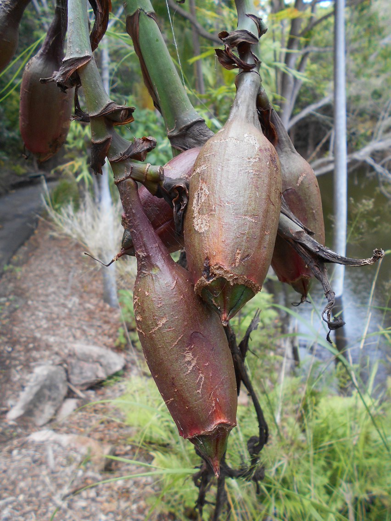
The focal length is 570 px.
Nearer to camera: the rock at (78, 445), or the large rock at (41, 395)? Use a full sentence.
Looking at the rock at (78, 445) and the large rock at (41, 395), the camera sits closer to the rock.
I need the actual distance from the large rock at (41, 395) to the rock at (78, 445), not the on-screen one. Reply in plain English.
Straight-line distance, the large rock at (41, 395) to the rock at (78, 445): 0.384m.
